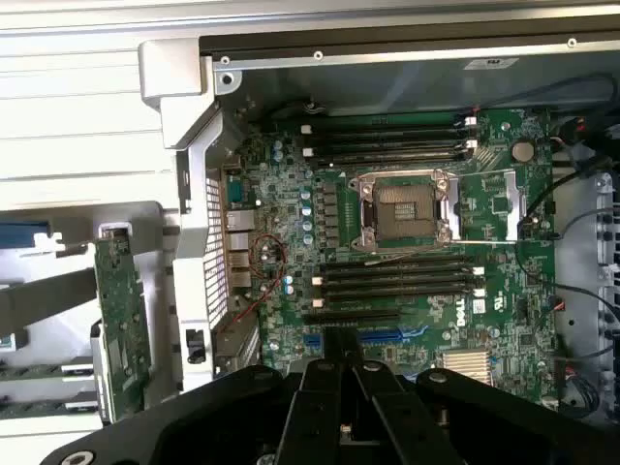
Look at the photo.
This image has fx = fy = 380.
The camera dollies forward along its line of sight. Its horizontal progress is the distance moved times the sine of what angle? Around 1 degree
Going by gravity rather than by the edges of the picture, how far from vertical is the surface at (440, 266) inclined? Around 88 degrees
